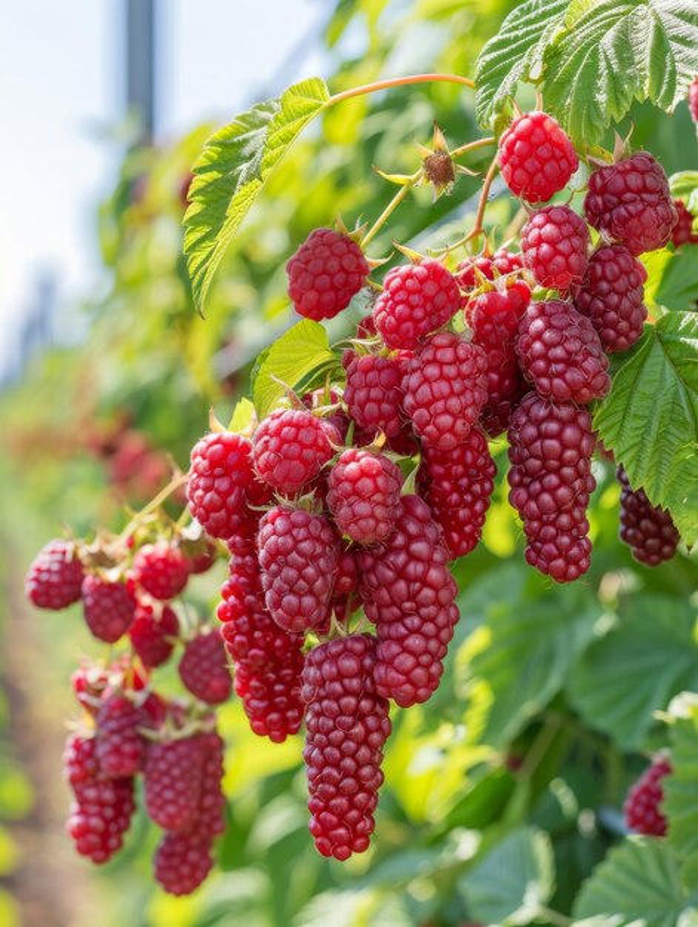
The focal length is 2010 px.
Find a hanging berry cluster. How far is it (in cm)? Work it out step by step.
Location: (137, 702)
Edge pixels: (122, 536), (166, 889)
Apparent size = √((166 − 122)² + (889 − 536)²) = 356 px
True size ≈ 10.3 cm
Depth = focal length × true size / apparent size = 2010 × 10.3 / 356 = 58.2 cm
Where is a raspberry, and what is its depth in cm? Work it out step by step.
Location: (344, 744)
Edge pixels: (341, 859), (344, 637)
Apparent size = √((344 − 341)² + (859 − 637)²) = 222 px
True size ≈ 4.9 cm
Depth = focal length × true size / apparent size = 2010 × 4.9 / 222 = 44.4 cm
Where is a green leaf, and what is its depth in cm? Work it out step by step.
Location: (240, 175)
Edge pixels: (193, 290), (311, 77)
Apparent size = √((311 − 193)² + (290 − 77)²) = 244 px
True size ≈ 5.9 cm
Depth = focal length × true size / apparent size = 2010 × 5.9 / 244 = 48.6 cm
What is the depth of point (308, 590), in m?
0.431
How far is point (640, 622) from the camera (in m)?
0.728
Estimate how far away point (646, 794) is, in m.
0.604
